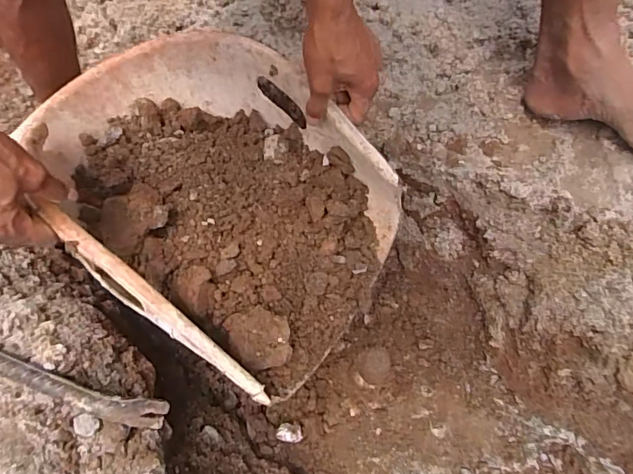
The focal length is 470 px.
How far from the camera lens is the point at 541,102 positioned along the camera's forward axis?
1.869 feet

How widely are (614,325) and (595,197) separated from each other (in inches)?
5.79

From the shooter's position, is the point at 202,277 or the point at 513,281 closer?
the point at 202,277

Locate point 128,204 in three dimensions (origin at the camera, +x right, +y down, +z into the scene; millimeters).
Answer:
(-215, -38, 529)

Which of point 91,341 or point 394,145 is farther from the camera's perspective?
point 394,145

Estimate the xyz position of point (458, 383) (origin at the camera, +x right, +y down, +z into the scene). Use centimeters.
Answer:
(20.2, 20.8, 67.3)

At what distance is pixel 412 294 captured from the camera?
2.346ft

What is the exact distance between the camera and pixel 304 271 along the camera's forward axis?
20.55 inches

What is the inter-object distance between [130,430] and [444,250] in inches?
18.02

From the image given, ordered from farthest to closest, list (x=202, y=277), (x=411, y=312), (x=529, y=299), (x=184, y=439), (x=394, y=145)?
(x=411, y=312)
(x=394, y=145)
(x=529, y=299)
(x=184, y=439)
(x=202, y=277)

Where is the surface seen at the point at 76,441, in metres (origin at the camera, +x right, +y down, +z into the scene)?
(-0.218, 0.184, 0.422)

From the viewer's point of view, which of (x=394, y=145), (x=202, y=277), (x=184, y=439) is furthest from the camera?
(x=394, y=145)

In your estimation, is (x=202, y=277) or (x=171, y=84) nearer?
(x=202, y=277)

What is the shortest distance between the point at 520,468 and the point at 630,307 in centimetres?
25.8

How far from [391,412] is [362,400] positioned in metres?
0.043

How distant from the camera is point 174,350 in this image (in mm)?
649

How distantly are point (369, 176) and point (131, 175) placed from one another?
295mm

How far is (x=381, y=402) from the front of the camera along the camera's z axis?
0.670 metres

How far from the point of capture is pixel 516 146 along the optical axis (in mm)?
608

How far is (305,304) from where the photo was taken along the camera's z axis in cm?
50.6

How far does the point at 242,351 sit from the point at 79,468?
172 millimetres

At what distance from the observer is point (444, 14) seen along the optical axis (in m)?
0.642

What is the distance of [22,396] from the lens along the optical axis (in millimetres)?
433
